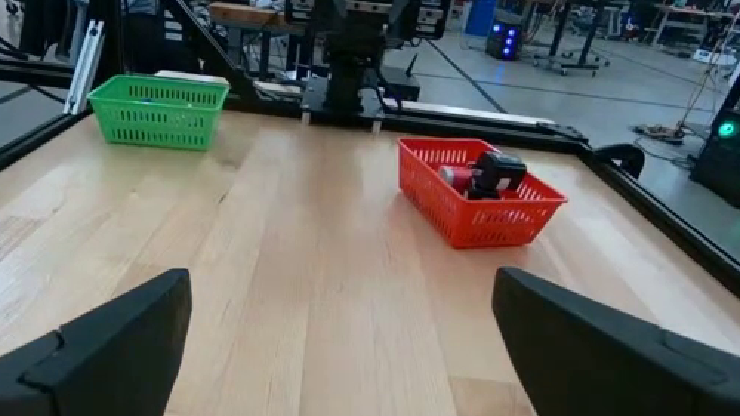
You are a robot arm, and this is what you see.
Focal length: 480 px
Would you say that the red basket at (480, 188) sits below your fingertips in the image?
No.
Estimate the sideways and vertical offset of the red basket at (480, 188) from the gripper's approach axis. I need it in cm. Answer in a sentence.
The gripper should go 16.3 cm right and 9.4 cm down.
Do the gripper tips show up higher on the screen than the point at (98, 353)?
Yes.
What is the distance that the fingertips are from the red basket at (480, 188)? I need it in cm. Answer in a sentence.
The gap is 40.5 cm.
